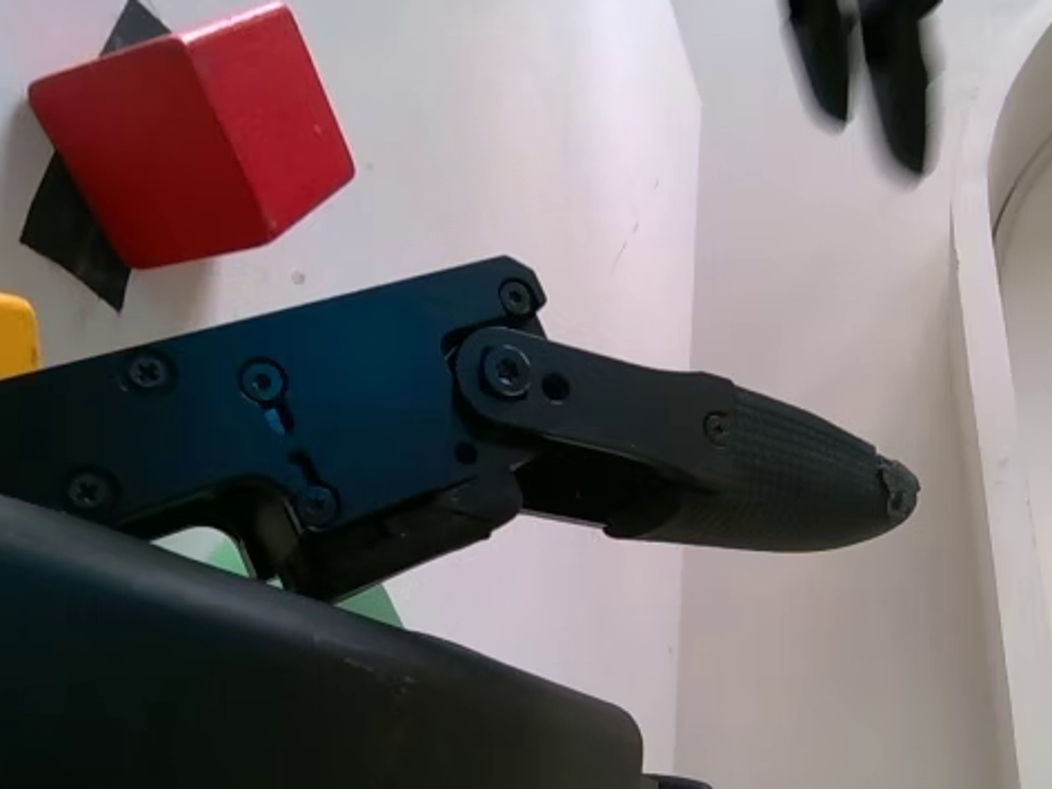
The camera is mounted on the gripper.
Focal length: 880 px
Q: How far away does the red block sit from the point where this was shot? [inches] Roughly is fine. Leave out the unit.
A: 8
